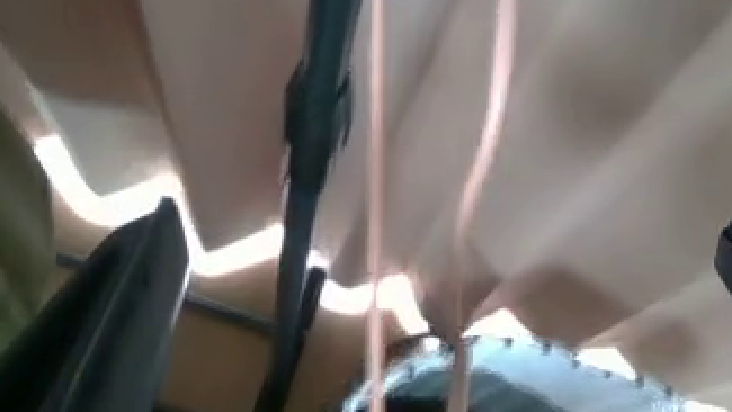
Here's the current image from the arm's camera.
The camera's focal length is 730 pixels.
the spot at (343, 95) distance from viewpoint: 31.7 centimeters
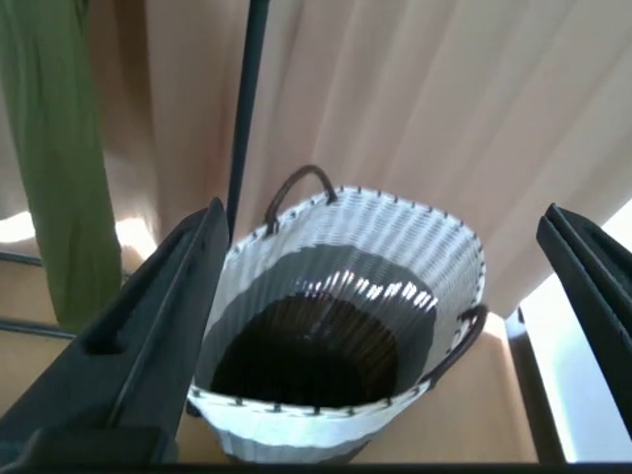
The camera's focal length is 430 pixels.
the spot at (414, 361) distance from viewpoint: 77.9 centimeters
